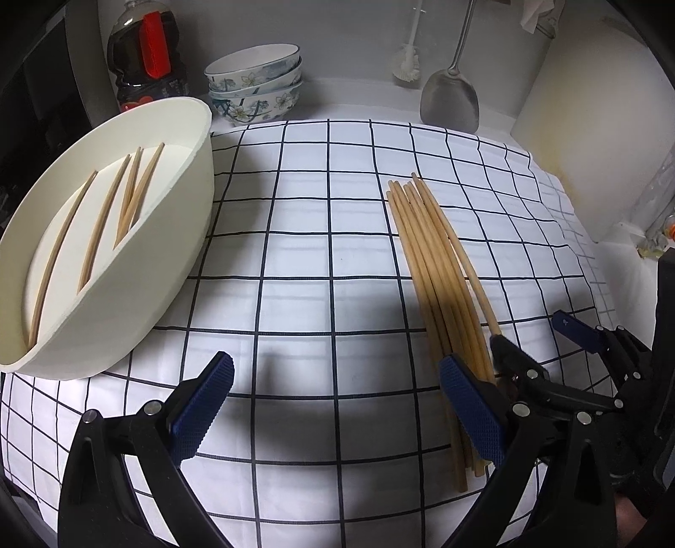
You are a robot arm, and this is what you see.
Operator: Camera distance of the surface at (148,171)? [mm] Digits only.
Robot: 186
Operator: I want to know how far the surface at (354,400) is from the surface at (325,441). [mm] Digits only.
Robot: 29
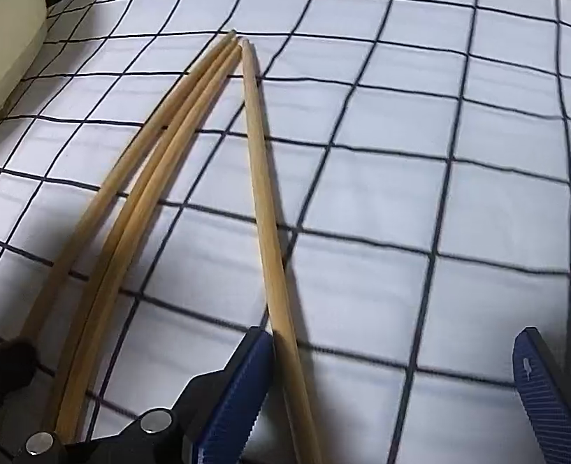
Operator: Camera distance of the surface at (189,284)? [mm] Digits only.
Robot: 145
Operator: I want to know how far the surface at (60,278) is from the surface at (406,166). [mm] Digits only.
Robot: 143
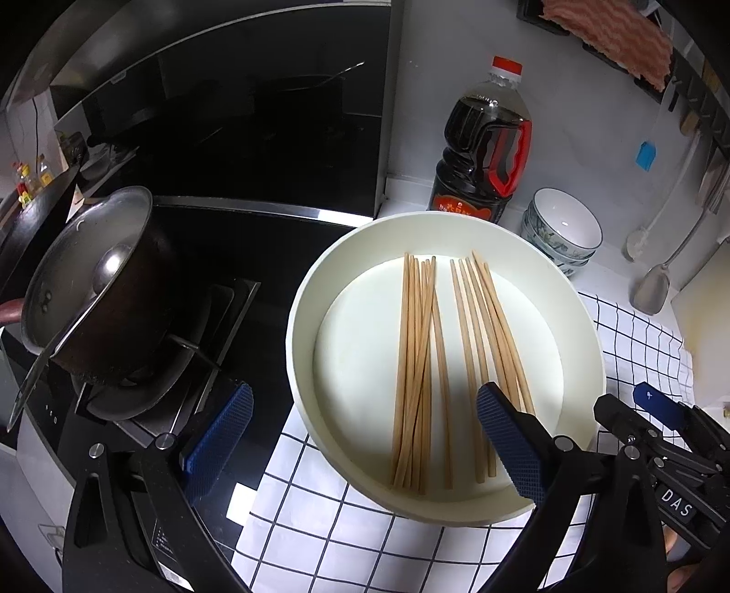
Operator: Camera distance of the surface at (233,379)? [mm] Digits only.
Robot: 252
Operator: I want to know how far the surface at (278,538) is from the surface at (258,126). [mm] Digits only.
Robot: 441
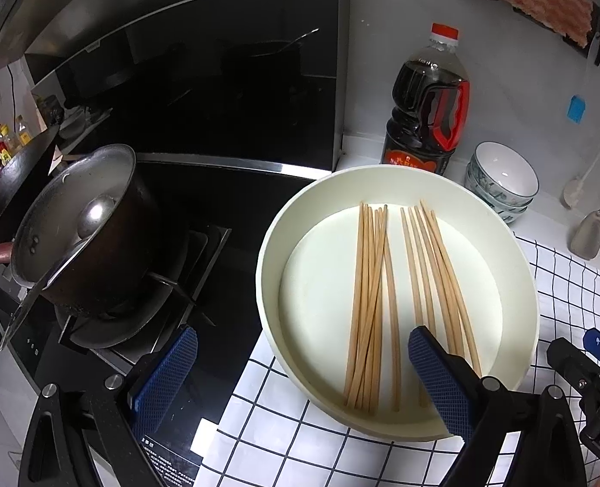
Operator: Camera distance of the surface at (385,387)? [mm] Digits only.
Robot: 205
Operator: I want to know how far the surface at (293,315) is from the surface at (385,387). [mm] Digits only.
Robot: 113
